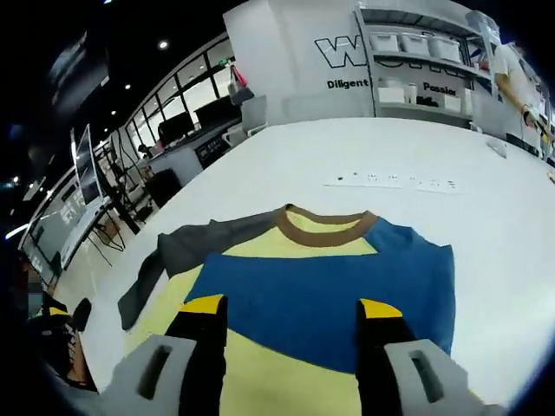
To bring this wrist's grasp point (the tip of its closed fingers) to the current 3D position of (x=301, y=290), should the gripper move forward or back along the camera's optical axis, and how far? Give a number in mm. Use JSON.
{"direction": "forward", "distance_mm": 48}

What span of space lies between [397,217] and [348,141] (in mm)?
343

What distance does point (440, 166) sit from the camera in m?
0.288

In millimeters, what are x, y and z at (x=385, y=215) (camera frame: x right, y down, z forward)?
(137, -3, 232)

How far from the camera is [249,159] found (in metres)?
0.545

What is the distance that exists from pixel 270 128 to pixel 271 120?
1603mm

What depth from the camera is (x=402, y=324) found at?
73 millimetres

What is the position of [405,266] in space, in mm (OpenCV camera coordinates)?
(123, 51, 159)

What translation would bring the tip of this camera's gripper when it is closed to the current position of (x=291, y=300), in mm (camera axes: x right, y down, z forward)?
(-8, 27, 41)

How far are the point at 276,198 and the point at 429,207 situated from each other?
10.36 inches

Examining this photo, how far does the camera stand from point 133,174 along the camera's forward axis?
10.404ft

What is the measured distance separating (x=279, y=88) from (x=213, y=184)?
2133mm

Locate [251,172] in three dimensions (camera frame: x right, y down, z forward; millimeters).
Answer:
(-93, -115, 453)

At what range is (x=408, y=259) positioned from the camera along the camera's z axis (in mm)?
163

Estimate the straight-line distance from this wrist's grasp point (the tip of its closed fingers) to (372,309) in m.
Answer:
0.052

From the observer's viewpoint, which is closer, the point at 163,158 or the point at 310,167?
the point at 310,167

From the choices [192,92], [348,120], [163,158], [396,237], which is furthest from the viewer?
[192,92]

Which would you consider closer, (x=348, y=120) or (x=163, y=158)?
(x=348, y=120)

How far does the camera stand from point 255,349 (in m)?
0.136

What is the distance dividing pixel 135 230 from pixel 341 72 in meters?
2.549

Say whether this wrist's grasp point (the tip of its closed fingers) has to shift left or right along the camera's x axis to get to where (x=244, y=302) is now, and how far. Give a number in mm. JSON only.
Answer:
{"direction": "left", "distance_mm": 57}

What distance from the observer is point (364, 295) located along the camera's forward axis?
153 millimetres

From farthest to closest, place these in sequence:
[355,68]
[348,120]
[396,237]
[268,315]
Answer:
[355,68], [348,120], [396,237], [268,315]

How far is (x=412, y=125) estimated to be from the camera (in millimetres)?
541

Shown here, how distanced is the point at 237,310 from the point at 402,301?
0.546 feet

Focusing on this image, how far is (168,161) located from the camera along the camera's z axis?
6.219 feet
